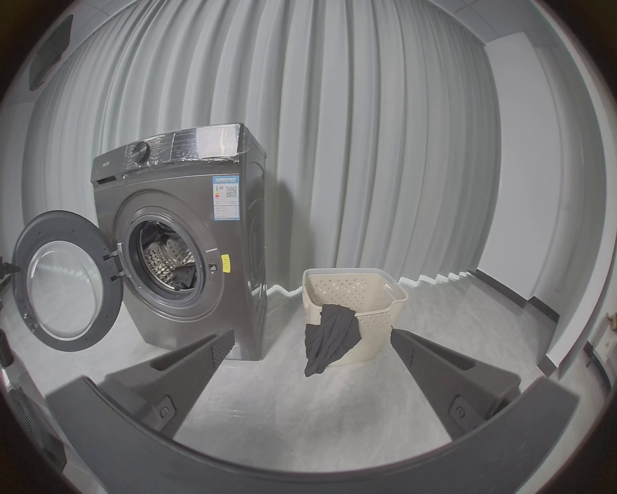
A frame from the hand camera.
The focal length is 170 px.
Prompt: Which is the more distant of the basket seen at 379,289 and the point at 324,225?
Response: The point at 324,225, by depth.

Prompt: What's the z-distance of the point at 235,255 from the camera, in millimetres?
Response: About 432mm from the camera.

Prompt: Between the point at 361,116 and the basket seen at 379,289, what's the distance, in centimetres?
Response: About 95.5cm apart.

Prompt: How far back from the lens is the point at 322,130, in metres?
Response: Its depth is about 0.841m.

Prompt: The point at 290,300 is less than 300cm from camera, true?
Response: Yes

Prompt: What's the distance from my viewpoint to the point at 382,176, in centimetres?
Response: It's 95.4cm away.

